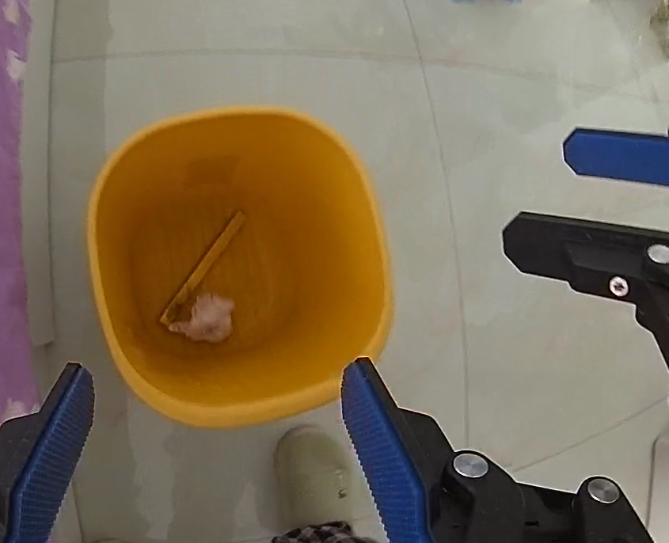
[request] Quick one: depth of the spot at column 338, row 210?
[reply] 41.2cm
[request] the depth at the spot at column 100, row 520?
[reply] 60.2cm
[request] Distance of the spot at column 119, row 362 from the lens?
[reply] 29.3cm
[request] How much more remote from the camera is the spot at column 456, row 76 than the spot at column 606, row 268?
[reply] 76.8cm
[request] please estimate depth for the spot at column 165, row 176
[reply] 40.7cm
